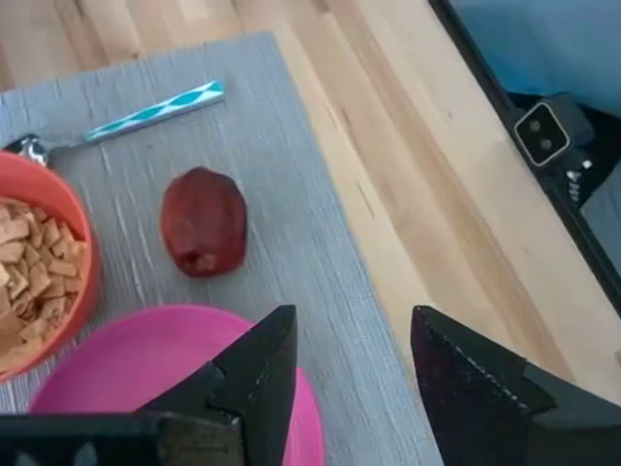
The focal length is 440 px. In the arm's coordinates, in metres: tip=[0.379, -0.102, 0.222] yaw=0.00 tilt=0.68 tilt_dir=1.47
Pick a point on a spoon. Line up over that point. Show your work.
Spoon: at (31, 146)
Spot straight below the gripper: (308, 371)
Offset right in the picture ≈ -0.222 m
Offset up in the picture ≈ 0.171 m
Picture right, in the arm's axes = (cos(yaw), sin(yaw)) = (cos(0.00), sin(0.00)) = (1.000, 0.000)
Picture up, in the arm's axes = (-sin(yaw), cos(yaw)) = (0.000, 1.000)
Move = offset right · picture right + offset up · picture up = -0.222 · (1.000, 0.000) + 0.171 · (0.000, 1.000) = (-0.222, 0.171) m
New position = tip + move = (0.379, -0.102) + (-0.222, 0.171) = (0.157, 0.069) m
Distance to move = √((-0.222)² + 0.171²) = 0.280 m
Lined up to begin with (within 0.02 m)? 0.280 ≥ 0.02, so no
